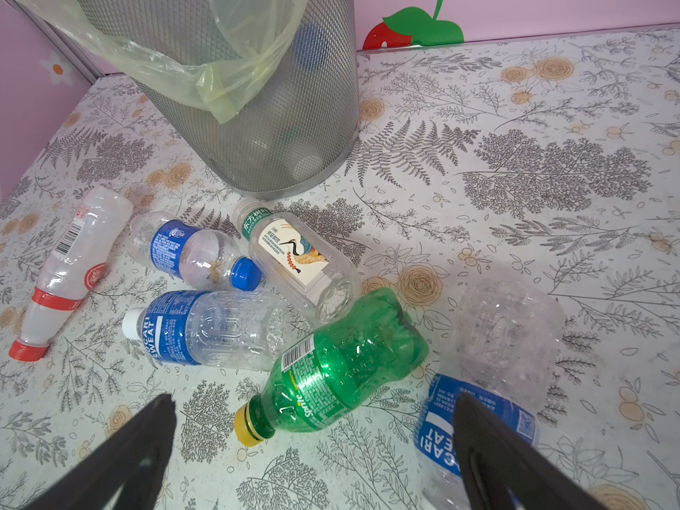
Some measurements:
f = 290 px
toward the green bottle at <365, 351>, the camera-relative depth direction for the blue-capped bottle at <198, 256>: closer
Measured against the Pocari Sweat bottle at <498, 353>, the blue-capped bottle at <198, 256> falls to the left in the image.
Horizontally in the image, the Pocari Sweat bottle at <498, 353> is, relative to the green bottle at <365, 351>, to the right.
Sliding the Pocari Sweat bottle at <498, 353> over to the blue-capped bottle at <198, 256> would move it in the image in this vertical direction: up.
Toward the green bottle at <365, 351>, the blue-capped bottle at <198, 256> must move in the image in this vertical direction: down.
